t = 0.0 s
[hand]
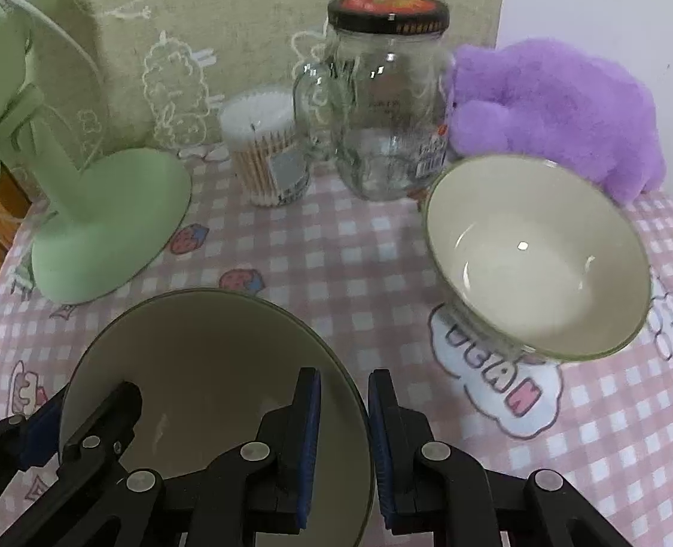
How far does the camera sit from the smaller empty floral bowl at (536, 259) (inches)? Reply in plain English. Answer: That's 8.0 in.
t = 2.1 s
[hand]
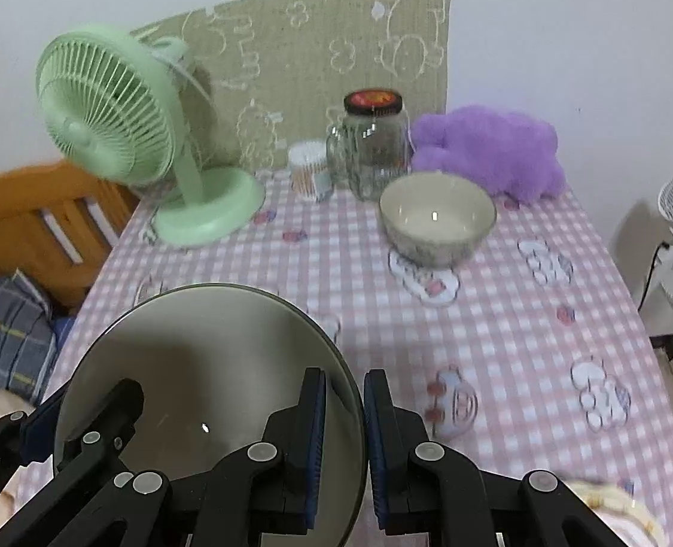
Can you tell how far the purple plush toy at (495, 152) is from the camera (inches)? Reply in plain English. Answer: It's about 17.2 in away.
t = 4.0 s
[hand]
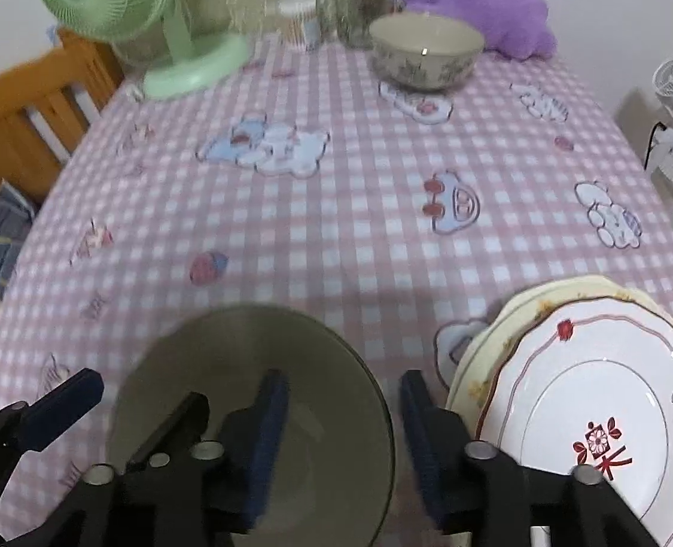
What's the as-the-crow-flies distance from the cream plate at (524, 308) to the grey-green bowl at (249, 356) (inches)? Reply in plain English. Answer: It comes to 6.0 in.
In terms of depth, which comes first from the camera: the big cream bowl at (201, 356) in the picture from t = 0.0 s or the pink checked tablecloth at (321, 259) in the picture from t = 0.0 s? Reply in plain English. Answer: The big cream bowl is closer.
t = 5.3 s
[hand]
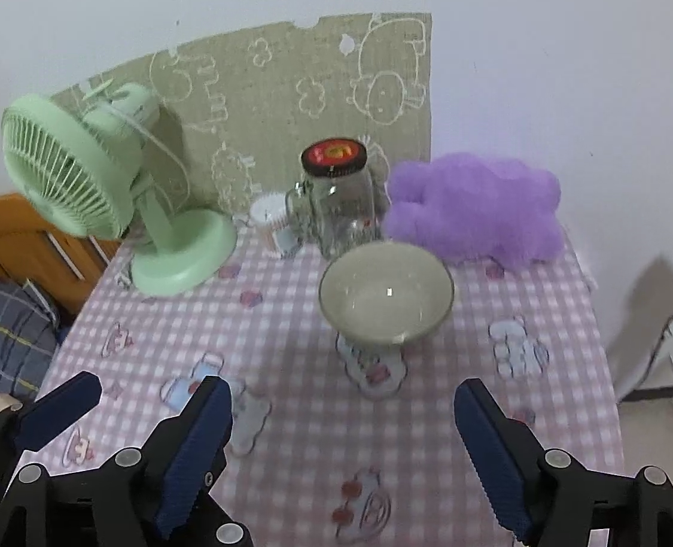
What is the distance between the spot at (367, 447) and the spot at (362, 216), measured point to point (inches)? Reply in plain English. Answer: 9.7 in or so.
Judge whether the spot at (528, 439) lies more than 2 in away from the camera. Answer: Yes
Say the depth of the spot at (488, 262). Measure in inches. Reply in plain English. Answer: 17.2 in from the camera.
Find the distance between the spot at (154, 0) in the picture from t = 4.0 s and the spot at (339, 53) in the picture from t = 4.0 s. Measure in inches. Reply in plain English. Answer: roughly 10.0 in
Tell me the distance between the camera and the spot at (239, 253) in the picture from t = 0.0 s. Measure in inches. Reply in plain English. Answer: Approximately 9.9 in.
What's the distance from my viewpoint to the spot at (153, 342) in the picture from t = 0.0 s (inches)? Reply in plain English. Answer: 5.6 in.
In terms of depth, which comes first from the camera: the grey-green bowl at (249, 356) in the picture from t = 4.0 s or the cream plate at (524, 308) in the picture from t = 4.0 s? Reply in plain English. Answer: The grey-green bowl is in front.
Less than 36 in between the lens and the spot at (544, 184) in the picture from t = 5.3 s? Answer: Yes
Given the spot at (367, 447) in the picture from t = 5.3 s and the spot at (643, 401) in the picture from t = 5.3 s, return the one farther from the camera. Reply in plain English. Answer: That would be the spot at (643, 401) in the picture from t = 5.3 s.
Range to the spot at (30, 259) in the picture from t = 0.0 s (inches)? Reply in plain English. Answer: The spot at (30, 259) in the picture from t = 0.0 s sits about 10.5 in away.
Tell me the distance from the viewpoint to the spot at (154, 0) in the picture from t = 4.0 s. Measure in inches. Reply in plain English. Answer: 11.2 in from the camera.
